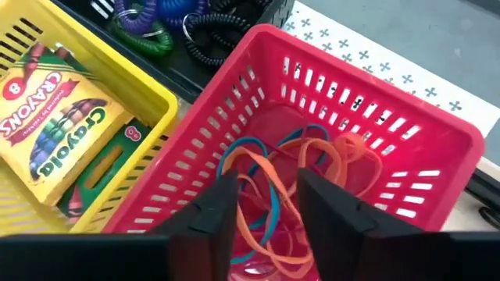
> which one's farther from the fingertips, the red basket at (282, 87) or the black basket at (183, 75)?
the black basket
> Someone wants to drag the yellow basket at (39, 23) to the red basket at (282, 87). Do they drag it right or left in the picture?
right
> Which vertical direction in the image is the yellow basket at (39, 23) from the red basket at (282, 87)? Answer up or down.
up
